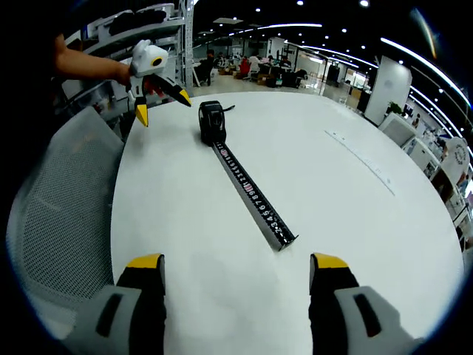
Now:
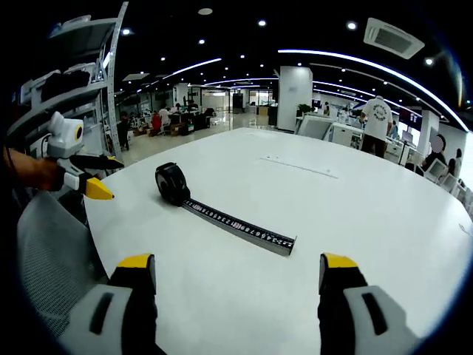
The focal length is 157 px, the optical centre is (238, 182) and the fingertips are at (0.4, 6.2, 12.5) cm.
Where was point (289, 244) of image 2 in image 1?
[285, 239]
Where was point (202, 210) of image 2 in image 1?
[227, 157]
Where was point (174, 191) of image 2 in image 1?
[208, 128]
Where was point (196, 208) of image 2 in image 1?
[223, 154]
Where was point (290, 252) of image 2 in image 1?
[280, 248]
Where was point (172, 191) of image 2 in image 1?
[207, 129]
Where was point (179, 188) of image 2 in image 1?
[214, 128]
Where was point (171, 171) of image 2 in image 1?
[211, 109]
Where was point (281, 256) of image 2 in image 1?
[271, 248]
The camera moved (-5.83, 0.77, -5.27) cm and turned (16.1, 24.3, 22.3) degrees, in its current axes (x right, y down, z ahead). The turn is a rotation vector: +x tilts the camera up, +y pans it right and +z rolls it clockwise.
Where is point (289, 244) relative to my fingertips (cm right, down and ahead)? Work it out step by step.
Match in image 1: (285, 239)
Lens distortion: small
Without the rotation = (285, 239) rotated by (-16.1, -24.3, -22.3) degrees = (248, 277)
Disparity in x = 248 - 289 = -41 px
Pixels from centre = 248 - 238 = 10 px
Depth = (focal length * move right - pixels from centre * move ahead) / disparity = (157 * (-5.83) - 10 * (-5.27)) / (-41) = (-915.31 - (-52.7)) / (-41) = -862.61 / (-41) = 21.0 cm
Right of the camera ≈ 7.4 cm
Down from the camera ≈ 9.2 cm
From the fingertips = (right, down, depth) - fingertips = (7.4, 9.2, 21.0) - (0.4, 6.2, 12.5) = (7.0, 3.0, 8.5) cm
Between the fingers? no
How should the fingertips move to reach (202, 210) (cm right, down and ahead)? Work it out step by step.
Match in image 1: (227, 157)
Lens distortion: small
Without the rotation = (227, 157) rotated by (-16.1, -24.3, -22.3) degrees = (154, 222)
Disparity in x = 154 - 202 = -48 px
Pixels from centre = 154 - 238 = -84 px
Depth = (focal length * move right - pixels from centre * move ahead) / disparity = (157 * (-5.83) - (-84) * (-5.27)) / (-48) = (-915.31 - 442.68) / (-48) = -1357.99 / (-48) = 28.3 cm
Right of the camera ≈ -6.7 cm
Down from the camera ≈ 5.2 cm
From the fingertips = (right, down, depth) - fingertips = (-6.7, 5.2, 28.3) - (0.4, 6.2, 12.5) = (-7.1, -1.0, 15.8) cm
Between the fingers? no
